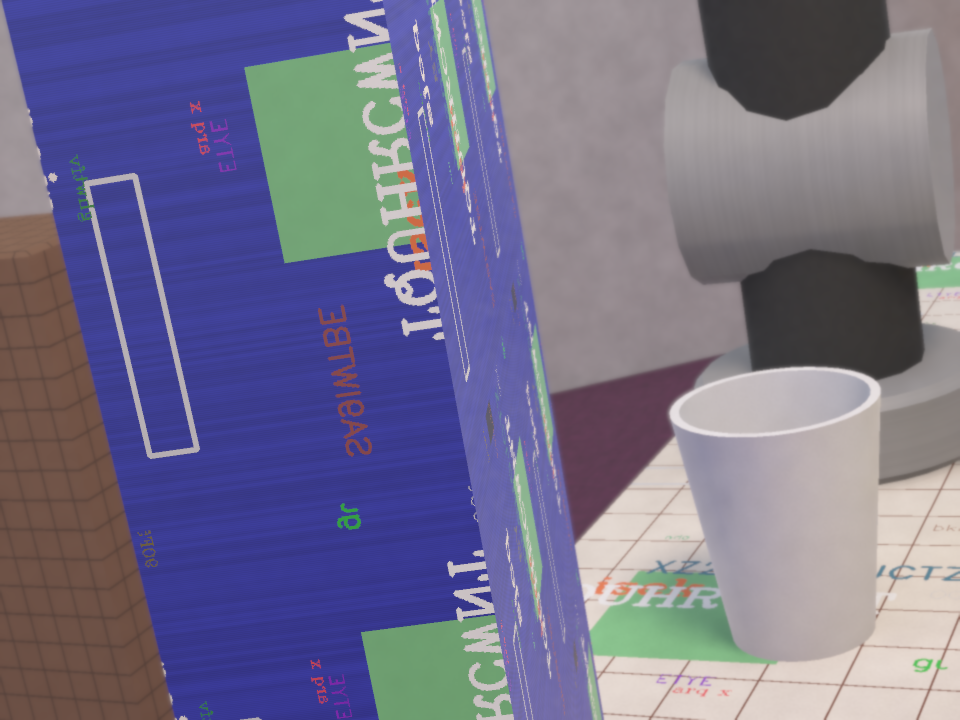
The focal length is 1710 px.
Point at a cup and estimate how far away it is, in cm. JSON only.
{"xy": [788, 505], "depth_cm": 51.7}
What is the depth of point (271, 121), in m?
0.258
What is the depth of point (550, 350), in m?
3.250
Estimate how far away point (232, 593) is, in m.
0.280
